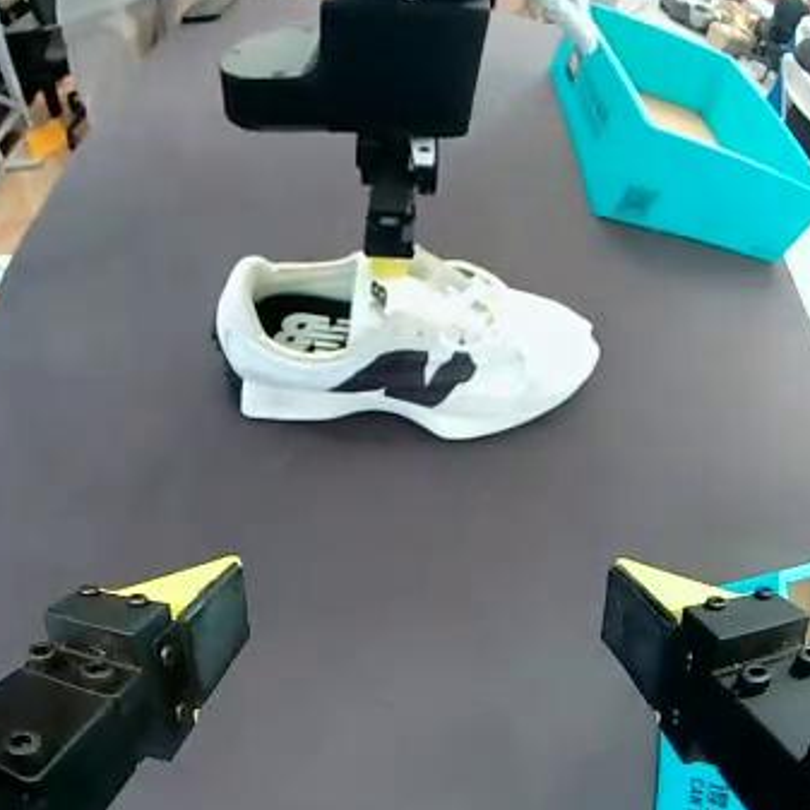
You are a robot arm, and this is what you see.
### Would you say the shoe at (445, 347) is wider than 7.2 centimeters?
yep

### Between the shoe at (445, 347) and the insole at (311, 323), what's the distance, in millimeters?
approx. 105 millimeters

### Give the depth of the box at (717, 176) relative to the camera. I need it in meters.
approx. 0.456 meters

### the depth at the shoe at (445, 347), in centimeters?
approx. 33.2 centimeters

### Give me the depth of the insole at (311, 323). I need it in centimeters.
approx. 36.5 centimeters

